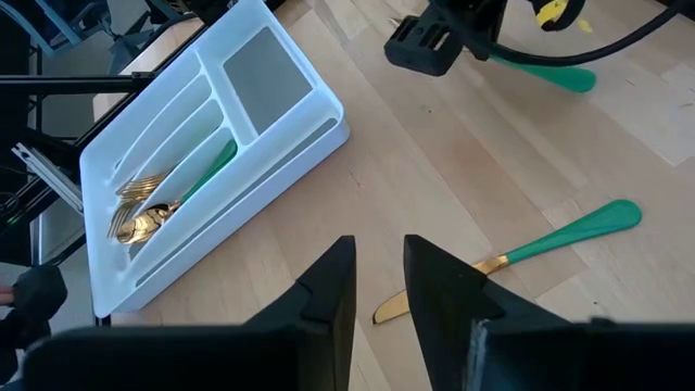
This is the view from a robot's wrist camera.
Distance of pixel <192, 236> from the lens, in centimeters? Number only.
43.5
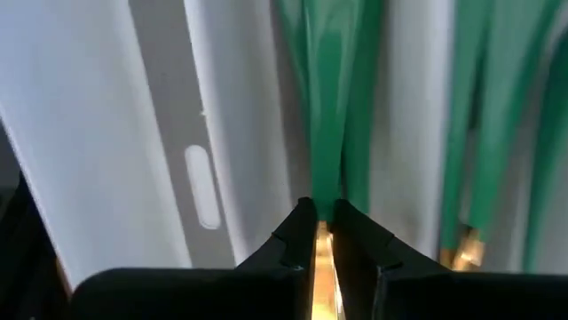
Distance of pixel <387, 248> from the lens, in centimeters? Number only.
6.6
